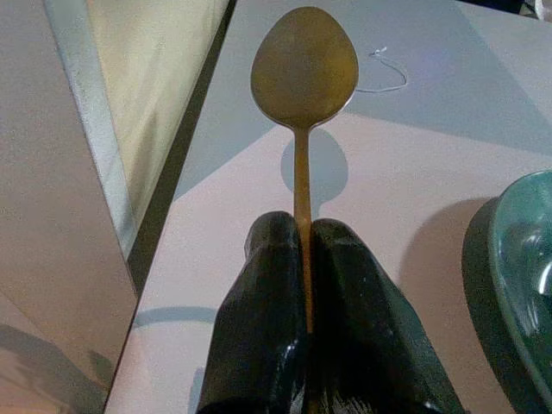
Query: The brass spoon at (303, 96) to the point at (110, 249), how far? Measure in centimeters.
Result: approx 11.6 cm
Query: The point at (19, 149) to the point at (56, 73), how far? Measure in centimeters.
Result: approx 3.5 cm
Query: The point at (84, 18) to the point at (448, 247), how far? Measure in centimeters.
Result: approx 19.8 cm
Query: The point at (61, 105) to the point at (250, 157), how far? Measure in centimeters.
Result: approx 12.1 cm
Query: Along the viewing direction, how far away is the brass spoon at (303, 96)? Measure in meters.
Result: About 0.130 m.
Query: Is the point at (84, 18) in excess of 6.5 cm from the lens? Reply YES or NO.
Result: YES.
